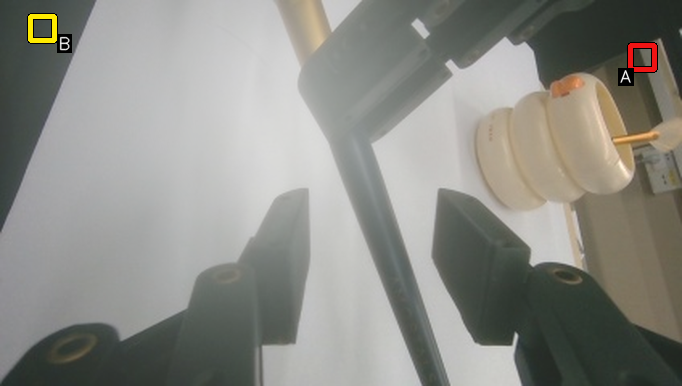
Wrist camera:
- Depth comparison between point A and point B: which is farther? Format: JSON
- {"value": "point A"}
